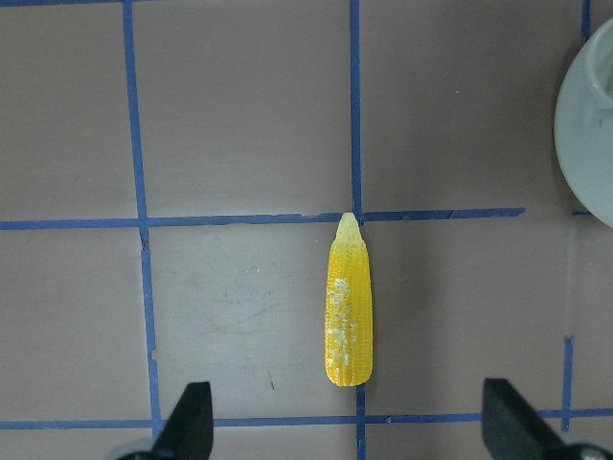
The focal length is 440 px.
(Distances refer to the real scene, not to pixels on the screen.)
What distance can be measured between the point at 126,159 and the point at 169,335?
0.20 m

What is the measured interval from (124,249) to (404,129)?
33.5 cm

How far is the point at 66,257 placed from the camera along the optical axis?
0.49 meters

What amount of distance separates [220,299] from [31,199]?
0.23 m

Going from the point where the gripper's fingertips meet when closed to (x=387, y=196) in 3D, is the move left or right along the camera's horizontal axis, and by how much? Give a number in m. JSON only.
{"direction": "right", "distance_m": 0.072}

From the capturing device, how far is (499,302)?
1.640 feet

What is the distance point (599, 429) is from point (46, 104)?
2.381 ft

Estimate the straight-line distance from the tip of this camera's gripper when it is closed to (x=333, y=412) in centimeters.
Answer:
39.0

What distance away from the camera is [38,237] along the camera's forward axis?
1.611 feet

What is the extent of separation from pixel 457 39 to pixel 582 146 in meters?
0.17

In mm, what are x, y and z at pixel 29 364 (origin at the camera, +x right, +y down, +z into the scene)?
(-326, 157, 511)

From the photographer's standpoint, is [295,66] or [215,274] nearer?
[295,66]

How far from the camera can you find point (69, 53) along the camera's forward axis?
1.527 feet

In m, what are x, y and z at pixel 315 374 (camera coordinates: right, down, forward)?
(0.006, 0.168, 0.512)

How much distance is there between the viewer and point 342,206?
1.598 ft

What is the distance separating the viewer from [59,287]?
0.50 metres

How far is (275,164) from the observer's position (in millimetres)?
481

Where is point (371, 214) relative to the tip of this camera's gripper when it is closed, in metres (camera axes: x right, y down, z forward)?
(0.055, -0.075, 0.328)

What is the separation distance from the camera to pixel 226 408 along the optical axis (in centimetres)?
51.7

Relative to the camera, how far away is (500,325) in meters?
0.50

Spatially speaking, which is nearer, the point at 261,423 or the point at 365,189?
the point at 365,189

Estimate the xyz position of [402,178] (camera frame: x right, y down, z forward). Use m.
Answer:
(0.100, -0.055, 0.482)

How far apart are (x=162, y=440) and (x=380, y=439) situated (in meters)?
0.47

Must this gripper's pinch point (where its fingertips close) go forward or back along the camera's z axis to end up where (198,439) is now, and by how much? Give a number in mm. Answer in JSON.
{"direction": "back", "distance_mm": 30}
